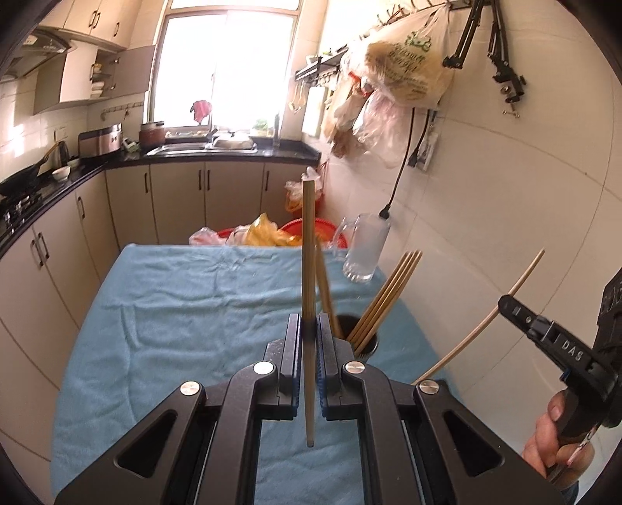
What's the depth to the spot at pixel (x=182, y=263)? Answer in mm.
Around 514 mm.
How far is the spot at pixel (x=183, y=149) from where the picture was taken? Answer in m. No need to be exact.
The depth is 1.32 m.
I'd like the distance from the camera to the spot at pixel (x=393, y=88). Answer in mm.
Roughly 466 mm.
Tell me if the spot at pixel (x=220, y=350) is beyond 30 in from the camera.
no
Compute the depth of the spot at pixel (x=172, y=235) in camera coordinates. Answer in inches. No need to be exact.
The spot at pixel (x=172, y=235) sits about 57 in away.
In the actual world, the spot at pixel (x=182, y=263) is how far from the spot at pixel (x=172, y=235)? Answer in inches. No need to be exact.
45 in or so.
